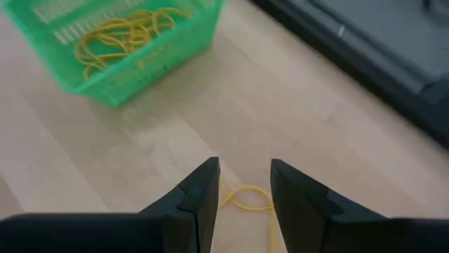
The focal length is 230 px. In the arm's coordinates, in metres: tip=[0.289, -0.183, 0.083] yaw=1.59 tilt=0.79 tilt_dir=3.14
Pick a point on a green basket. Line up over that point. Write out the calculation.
Green basket: at (120, 42)
Going straight down, the gripper lands at: (234, 194)
Error right in the image ≈ -0.116 m
Error up in the image ≈ 0.145 m
Image right, in the arm's axes = (cos(yaw), sin(yaw)) = (cos(1.59), sin(1.59)) = (-0.019, 1.000)
Image up, in the arm's axes = (-sin(yaw), cos(yaw)) = (-1.000, -0.019)
Move = error right × image right + error up × image up = -0.116 × (-0.019, 1.000) + 0.145 × (-1.000, -0.019) = (-0.143, -0.119) m
Goal = tip + move = (0.289, -0.183) + (-0.143, -0.119) = (0.146, -0.302) m
Distance to move = √((-0.143)² + (-0.119)²) = 0.186 m
Lined up already (within 0.02 m)? 0.186 ≥ 0.02, so no
